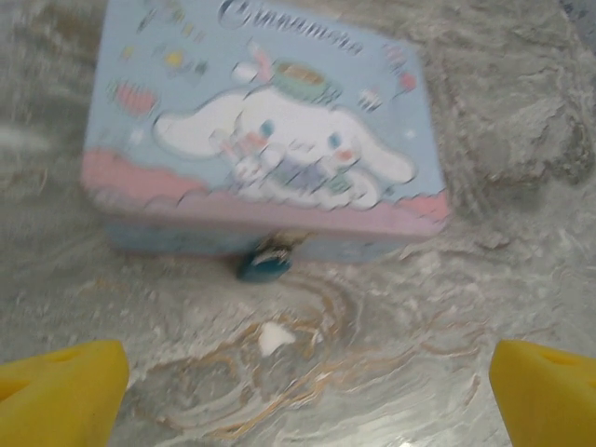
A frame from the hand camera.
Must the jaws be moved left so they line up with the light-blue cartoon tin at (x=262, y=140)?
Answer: yes
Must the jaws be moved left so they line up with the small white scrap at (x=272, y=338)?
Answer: yes
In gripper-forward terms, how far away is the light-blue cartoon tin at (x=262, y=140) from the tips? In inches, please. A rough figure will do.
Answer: Something like 4 in.
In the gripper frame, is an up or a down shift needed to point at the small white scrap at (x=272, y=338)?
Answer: Go down.
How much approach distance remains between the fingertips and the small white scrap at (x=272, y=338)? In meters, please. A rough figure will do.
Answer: Estimated 0.09 m.
